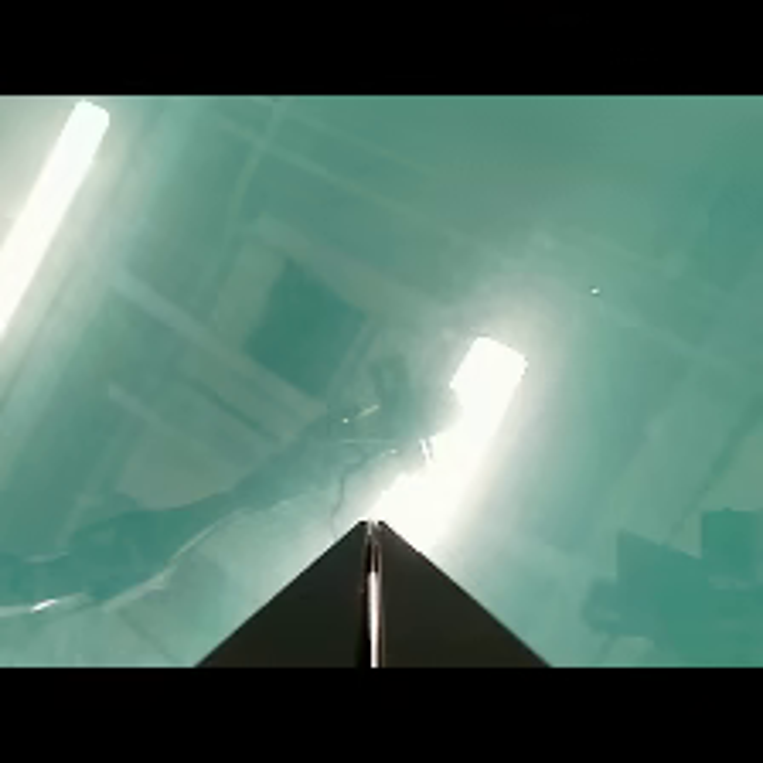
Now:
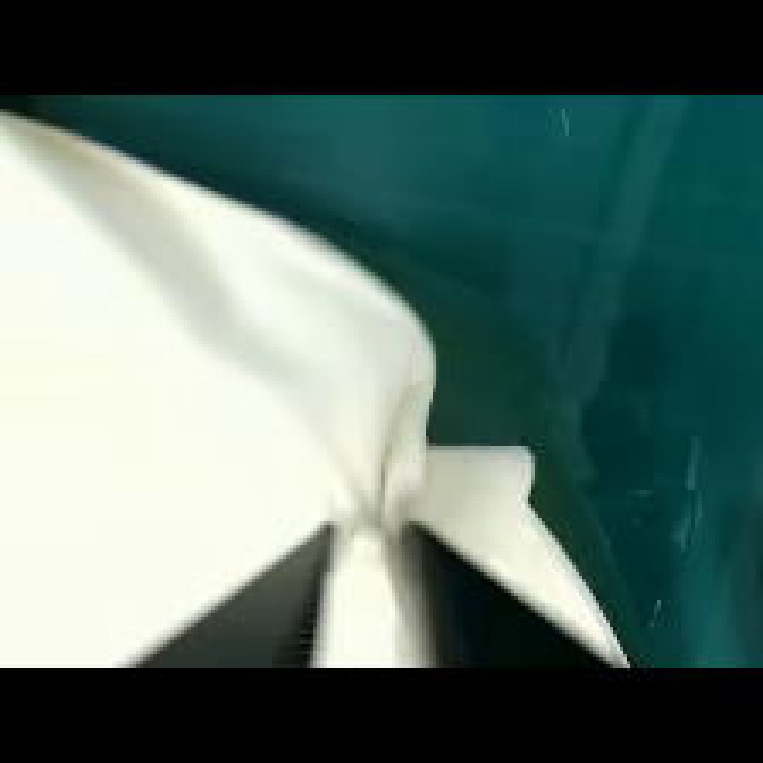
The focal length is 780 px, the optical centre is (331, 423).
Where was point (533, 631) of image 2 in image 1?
on the gripper
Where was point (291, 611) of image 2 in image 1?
on the gripper
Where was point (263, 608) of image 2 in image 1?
on the gripper
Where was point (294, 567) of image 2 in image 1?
on the gripper
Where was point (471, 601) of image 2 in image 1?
on the gripper
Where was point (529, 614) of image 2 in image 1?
on the gripper
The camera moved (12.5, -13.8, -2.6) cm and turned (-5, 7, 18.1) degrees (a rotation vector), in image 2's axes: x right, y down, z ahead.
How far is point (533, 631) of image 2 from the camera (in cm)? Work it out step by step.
Same point in image 1: it moves with the camera, so can't triangulate
Estimated depth ≈ 11.2 cm
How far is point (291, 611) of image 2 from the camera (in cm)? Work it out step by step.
Same point in image 1: it moves with the camera, so can't triangulate
Estimated depth ≈ 12.3 cm
